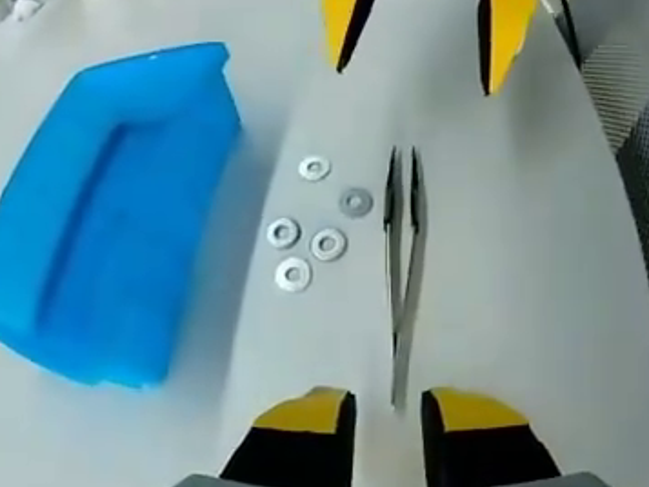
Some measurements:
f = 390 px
depth to pixel [248, 69]:
24 cm
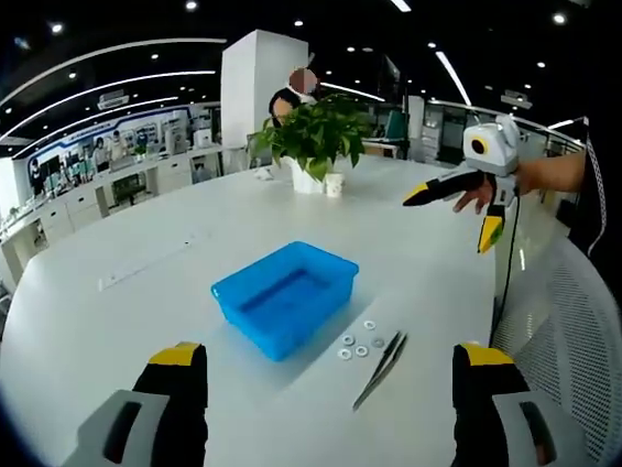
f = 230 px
depth to pixel [209, 299]:
32 cm
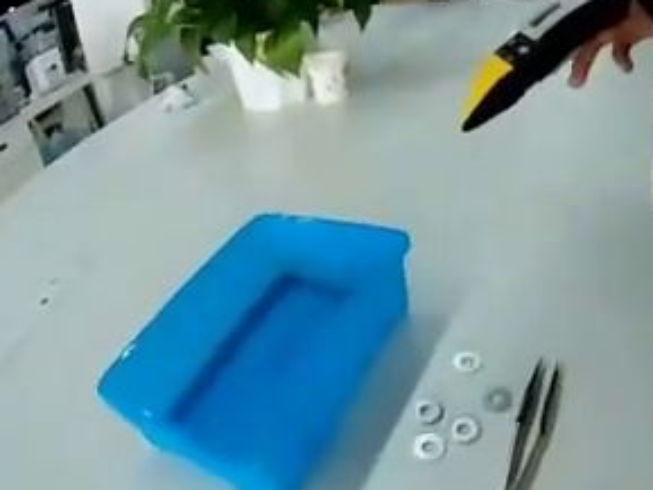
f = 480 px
depth to pixel [606, 165]:
39 cm
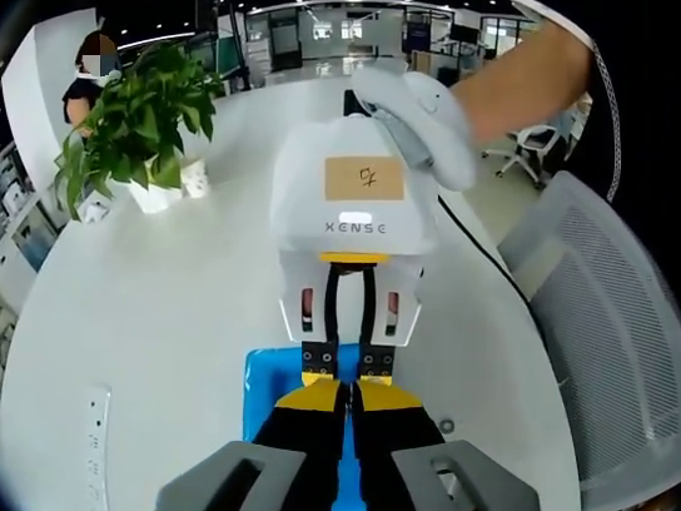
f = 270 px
depth to pixel [304, 239]:
9 cm
